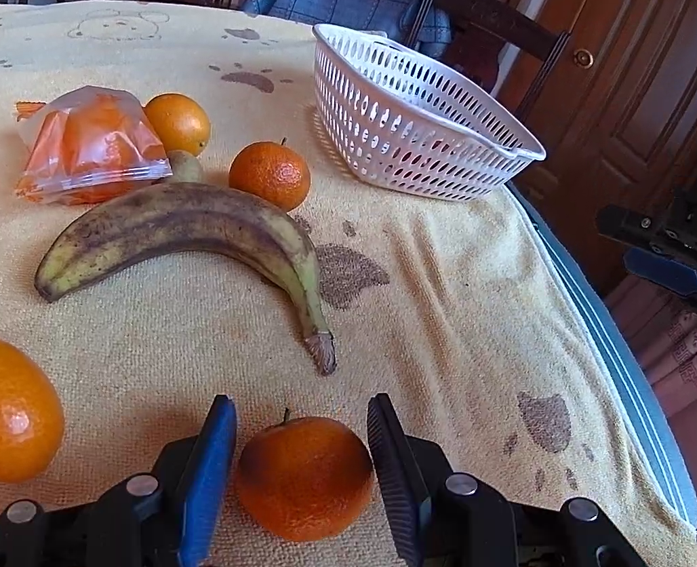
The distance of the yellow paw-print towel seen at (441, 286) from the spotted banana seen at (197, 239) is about 13.1 cm.
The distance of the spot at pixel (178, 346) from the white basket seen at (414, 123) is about 16.4 cm.
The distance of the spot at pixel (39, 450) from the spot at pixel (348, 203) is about 21.0 cm.
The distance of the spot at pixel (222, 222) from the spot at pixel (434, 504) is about 13.5 cm.
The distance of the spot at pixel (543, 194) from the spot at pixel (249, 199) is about 148.8 cm.
